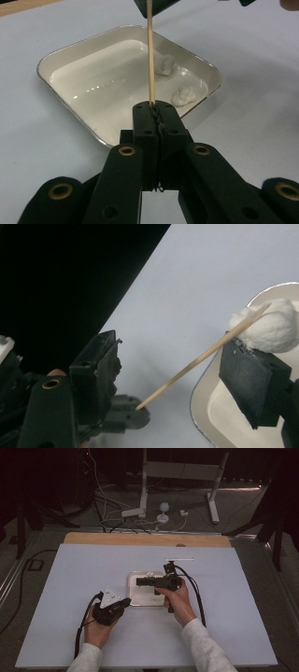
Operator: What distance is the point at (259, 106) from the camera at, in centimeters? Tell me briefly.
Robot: The point at (259, 106) sits 22.1 cm from the camera.
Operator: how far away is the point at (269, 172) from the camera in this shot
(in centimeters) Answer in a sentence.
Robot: From the viewpoint of this photo, the point at (269, 172) is 17.3 cm away.
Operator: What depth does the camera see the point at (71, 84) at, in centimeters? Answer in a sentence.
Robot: From where the picture was taken, the point at (71, 84) is about 21.0 cm away.
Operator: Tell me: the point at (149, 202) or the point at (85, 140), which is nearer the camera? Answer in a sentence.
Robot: Between the point at (149, 202) and the point at (85, 140), the lens is nearest to the point at (149, 202).
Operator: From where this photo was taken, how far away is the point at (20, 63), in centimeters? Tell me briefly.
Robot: The point at (20, 63) sits 22.5 cm from the camera.
